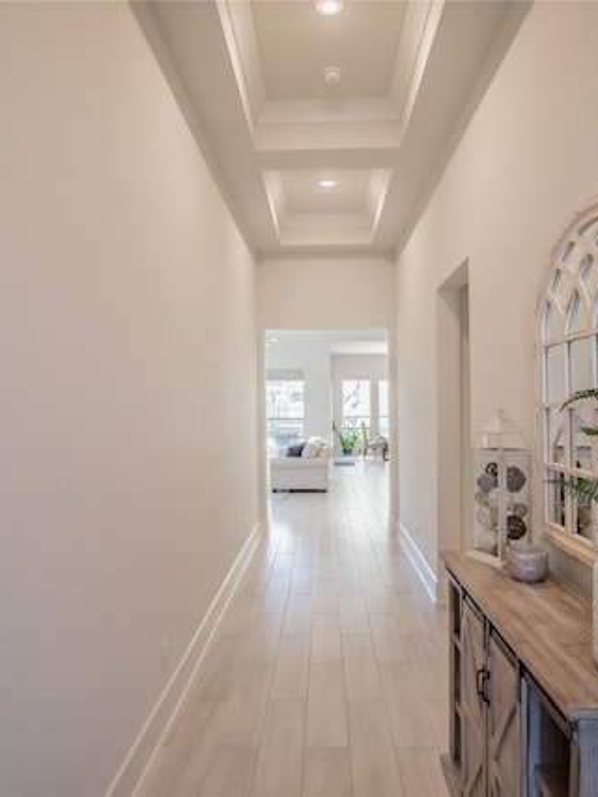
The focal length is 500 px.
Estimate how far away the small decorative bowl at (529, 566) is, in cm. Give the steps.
Endpoints: (504, 563), (547, 563)
Physical size: about 14.1 cm
Size in the image = 547 - 504 = 43 px
Depth = focal length * physical size / size in the image = 500 * 14.1 / 43 = 164.0 cm
